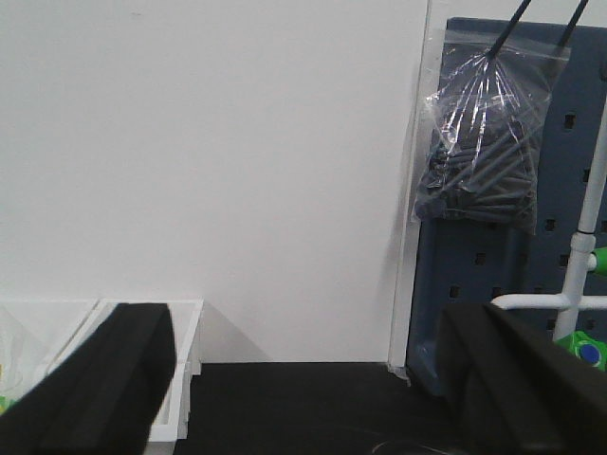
depth of pixel 47,187 - 68.4 centimeters
pixel 65,135 observed depth - 66.6 centimeters
farthest of pixel 282,289 and pixel 100,20 - pixel 282,289
pixel 282,289–pixel 402,205 distance - 23.5 centimeters
pixel 470,289 → pixel 65,135 length - 65.2 centimeters
pixel 402,205 depth from viewpoint - 73.6 centimeters
line length pixel 100,20 to pixel 47,187 - 24.7 centimeters
